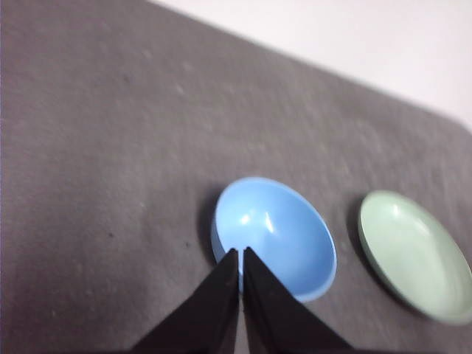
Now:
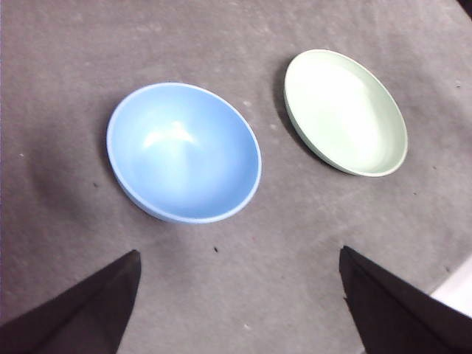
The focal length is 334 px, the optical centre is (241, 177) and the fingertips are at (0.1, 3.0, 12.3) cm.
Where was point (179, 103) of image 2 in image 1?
[273, 199]
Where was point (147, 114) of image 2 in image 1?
[246, 201]
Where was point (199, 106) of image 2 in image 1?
[289, 206]
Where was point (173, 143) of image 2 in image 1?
[259, 230]
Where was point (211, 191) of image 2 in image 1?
[283, 279]
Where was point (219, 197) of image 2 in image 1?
[291, 284]
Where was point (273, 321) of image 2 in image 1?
out of view
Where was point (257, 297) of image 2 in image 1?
out of view
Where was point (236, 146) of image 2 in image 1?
[313, 247]
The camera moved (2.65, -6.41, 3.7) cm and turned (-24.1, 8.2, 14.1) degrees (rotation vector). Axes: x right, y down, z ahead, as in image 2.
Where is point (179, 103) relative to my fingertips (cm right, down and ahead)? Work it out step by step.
Match in image 1: (273, 199)
Lens distortion: small
Without the rotation = (273, 199) rotated by (24.1, -8.2, -14.1) degrees = (212, 52)
Disparity in y = 52 − 103 = -51 px
Pixels from centre = 52 − 177 = -125 px
Depth = (focal length × move down − pixels from centre × move ahead) ÷ disparity = (334 × (-6.41) − (-125) × 3.7) ÷ (-51) = (-2140.94 − (-462.5)) ÷ (-51) = -1678.44 ÷ (-51) = 32.9 cm
Right of the camera = (x − centre x) × depth ÷ focal length = (179 − 241) × 32.9 ÷ 334 = -6.1 cm
Down from the camera = (y − centre y) × depth ÷ focal length = (103 − 177) × 32.9 ÷ 334 = -7.3 cm
From the fingertips = (right, down, depth) − fingertips = (-6.1, -7.3, 32.9) − (0.1, 3.0, 12.3) = (-6.2, -10.3, 20.6) cm
Is that point where the fingertips would close? no
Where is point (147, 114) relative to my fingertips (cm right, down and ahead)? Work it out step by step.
Match in image 1: (246, 201)
Lens distortion: small
Without the rotation = (246, 201) rotated by (24.1, -8.2, -14.1) degrees = (184, 61)
Disparity in y = 61 − 114 = -53 px
Pixels from centre = 61 − 177 = -116 px
Depth = (focal length × move down − pixels from centre × move ahead) ÷ disparity = (334 × (-6.41) − (-116) × 3.7) ÷ (-53) = (-2140.94 − (-429.2)) ÷ (-53) = -1711.74 ÷ (-53) = 32.3 cm
Right of the camera = (x − centre x) × depth ÷ focal length = (147 − 241) × 32.3 ÷ 334 = -9.1 cm
Down from the camera = (y − centre y) × depth ÷ focal length = (114 − 177) × 32.3 ÷ 334 = -6.1 cm
From the fingertips = (right, down, depth) − fingertips = (-9.1, -6.1, 32.3) − (0.1, 3.0, 12.3) = (-9.2, -9.1, 20.0) cm
Is that point where the fingertips would close? no
